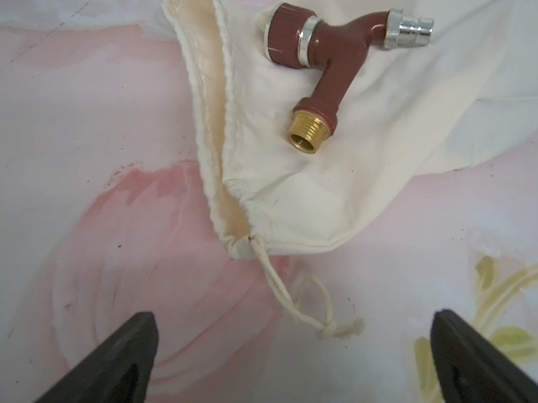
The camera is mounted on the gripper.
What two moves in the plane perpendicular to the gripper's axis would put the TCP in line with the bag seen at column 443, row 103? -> Right by 8.7 centimeters; up by 3.9 centimeters
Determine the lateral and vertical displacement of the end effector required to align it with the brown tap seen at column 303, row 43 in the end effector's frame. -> Right by 0.7 centimeters; up by 6.4 centimeters
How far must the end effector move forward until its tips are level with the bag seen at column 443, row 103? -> 10.4 centimeters
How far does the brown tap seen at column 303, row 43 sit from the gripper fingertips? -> 16.8 centimeters
